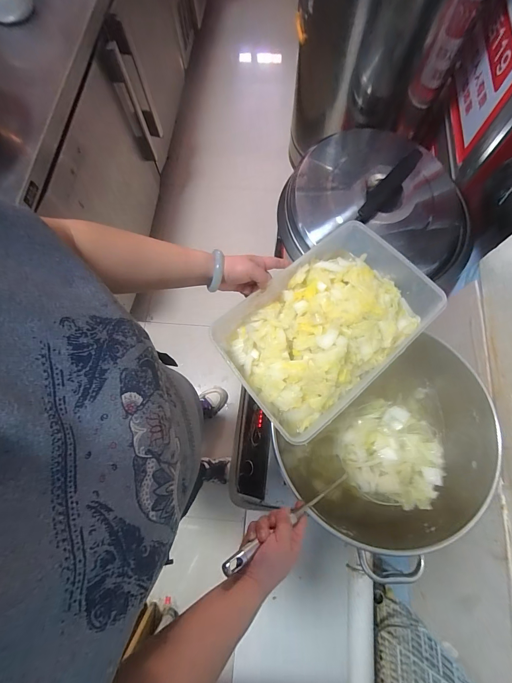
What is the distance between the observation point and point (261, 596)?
377 mm

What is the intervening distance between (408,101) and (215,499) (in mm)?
1433

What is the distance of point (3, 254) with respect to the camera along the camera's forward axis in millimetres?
211

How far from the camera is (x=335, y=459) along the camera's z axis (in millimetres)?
679

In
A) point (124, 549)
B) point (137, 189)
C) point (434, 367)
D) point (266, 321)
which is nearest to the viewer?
point (124, 549)

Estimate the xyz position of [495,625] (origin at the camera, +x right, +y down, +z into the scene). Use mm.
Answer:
(451, 534, 575)

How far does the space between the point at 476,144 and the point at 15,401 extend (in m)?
1.03

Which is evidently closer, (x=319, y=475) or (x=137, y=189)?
(x=319, y=475)

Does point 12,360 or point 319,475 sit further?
point 319,475

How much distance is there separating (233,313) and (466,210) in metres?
0.70

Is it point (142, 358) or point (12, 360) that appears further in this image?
point (142, 358)

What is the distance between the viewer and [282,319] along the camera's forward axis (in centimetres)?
55.2

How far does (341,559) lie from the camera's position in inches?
44.45

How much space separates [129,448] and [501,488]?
2.194 ft

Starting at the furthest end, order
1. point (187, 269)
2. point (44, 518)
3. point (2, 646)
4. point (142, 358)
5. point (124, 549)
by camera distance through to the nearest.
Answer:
point (187, 269)
point (142, 358)
point (124, 549)
point (44, 518)
point (2, 646)

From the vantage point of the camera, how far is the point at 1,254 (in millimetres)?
210

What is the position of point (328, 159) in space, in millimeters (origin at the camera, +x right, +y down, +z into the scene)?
(205, -513, 863)

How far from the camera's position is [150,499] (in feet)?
0.80

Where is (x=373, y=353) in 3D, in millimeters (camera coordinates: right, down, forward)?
(198, 21, 518)

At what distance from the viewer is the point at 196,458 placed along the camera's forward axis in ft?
1.33

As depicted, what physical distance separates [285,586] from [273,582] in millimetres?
1005

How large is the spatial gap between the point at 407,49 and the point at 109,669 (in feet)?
3.58

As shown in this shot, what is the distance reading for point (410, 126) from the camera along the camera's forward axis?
35.94 inches
